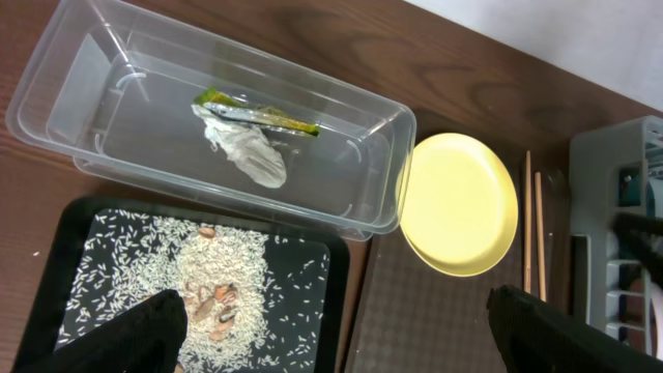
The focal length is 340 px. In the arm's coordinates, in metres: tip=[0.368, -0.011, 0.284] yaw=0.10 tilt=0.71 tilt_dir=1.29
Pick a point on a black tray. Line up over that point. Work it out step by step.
Black tray: pixel (47, 314)
Spot straight below the gripper: (249, 266)
Offset right in the image ~ -0.174 m
Offset up in the image ~ -0.043 m
Image right, in the arm's axes = (cos(yaw), sin(yaw)) = (cos(0.10), sin(0.10)) = (0.995, 0.100)
Image up, in the arm's axes = (-sin(yaw), cos(yaw)) = (-0.100, 0.995)
Move = offset right * image right + offset up * image up = -0.174 * (0.995, 0.100) + (-0.043) * (-0.100, 0.995) = (-0.169, -0.060) m
Target = tip + move = (0.368, -0.011) + (-0.169, -0.060) = (0.199, -0.071) m
Distance to move = sqrt((-0.169)**2 + (-0.060)**2) = 0.179 m
Lined up to begin with (within 0.02 m)? 0.179 >= 0.02, so no
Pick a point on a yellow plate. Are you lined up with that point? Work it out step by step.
Yellow plate: pixel (459, 222)
Spot straight below the gripper: (249, 266)
Offset right in the image ~ 0.271 m
Offset up in the image ~ 0.058 m
Image right, in the arm's axes = (cos(yaw), sin(yaw)) = (cos(0.10), sin(0.10)) = (0.995, 0.100)
Image up, in the arm's axes = (-sin(yaw), cos(yaw)) = (-0.100, 0.995)
Move = offset right * image right + offset up * image up = 0.271 * (0.995, 0.100) + 0.058 * (-0.100, 0.995) = (0.264, 0.085) m
Target = tip + move = (0.368, -0.011) + (0.264, 0.085) = (0.632, 0.074) m
Distance to move = sqrt(0.264**2 + 0.085**2) = 0.277 m
Lined up (within 0.02 m)? 0.277 >= 0.02, so no
